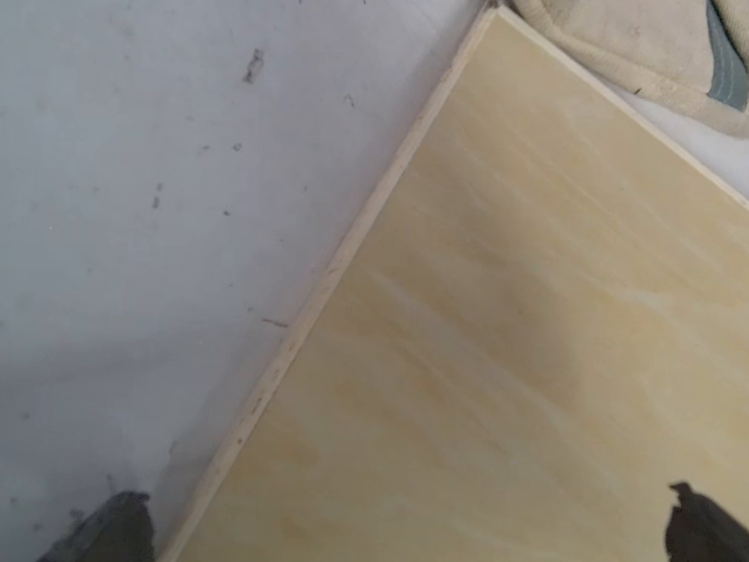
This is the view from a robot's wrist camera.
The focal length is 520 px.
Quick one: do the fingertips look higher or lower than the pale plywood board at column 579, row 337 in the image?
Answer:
lower
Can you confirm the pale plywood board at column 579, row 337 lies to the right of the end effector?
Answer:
yes
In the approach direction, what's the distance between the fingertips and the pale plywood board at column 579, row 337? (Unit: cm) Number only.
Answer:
4.2
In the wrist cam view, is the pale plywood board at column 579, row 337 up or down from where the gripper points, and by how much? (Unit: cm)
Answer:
up: 0.7
